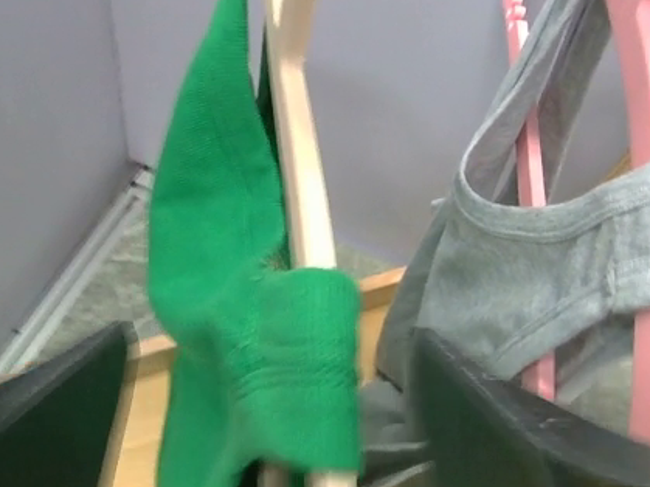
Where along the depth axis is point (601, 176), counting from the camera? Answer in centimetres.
49.1 centimetres
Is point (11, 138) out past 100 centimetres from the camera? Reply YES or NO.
NO
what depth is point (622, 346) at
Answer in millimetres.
195 millimetres
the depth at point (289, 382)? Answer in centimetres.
13.4 centimetres
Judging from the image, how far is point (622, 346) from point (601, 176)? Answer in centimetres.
33.2 centimetres
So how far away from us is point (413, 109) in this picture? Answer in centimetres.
56.0 centimetres
